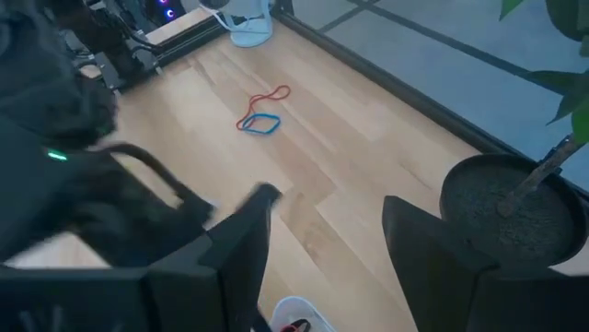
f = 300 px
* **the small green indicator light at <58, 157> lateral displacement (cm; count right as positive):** -12.7
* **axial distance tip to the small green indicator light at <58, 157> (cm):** 4.1
